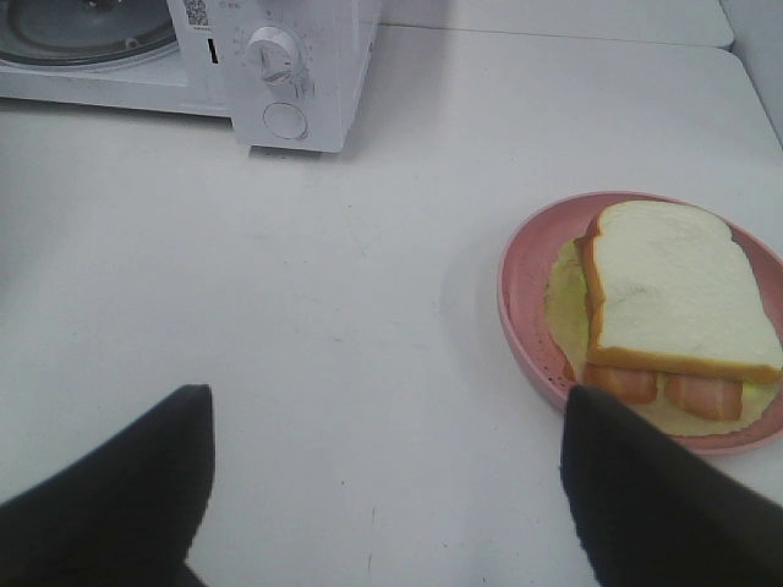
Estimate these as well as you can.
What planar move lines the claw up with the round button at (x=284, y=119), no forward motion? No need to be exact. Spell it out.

left: eight centimetres, up: one centimetre

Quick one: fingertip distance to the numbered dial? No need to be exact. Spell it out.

thirty-eight centimetres

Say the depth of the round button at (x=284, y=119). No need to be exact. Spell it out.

fifty centimetres

